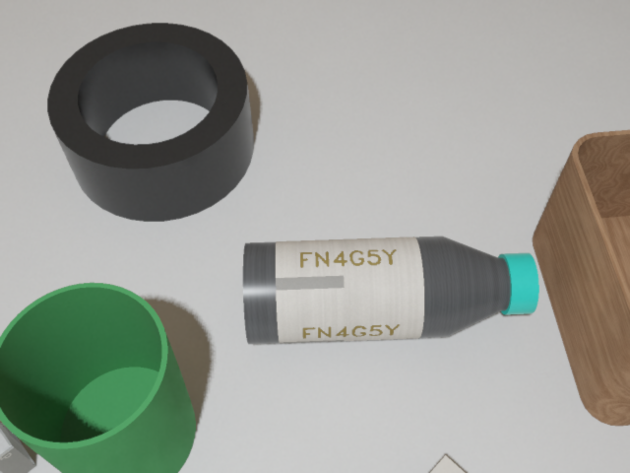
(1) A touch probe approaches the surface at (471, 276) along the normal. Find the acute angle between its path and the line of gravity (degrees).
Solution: 28
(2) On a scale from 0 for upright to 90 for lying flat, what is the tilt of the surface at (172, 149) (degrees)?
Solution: 90
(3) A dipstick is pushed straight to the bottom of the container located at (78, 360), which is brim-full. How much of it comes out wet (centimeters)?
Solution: 7.8
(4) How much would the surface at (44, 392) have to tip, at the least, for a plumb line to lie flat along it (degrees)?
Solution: 1
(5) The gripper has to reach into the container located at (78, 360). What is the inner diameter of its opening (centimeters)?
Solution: 6.2
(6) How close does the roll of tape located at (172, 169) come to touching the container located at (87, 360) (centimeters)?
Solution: 8.7
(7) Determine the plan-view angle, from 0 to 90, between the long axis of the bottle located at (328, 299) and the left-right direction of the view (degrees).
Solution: 2
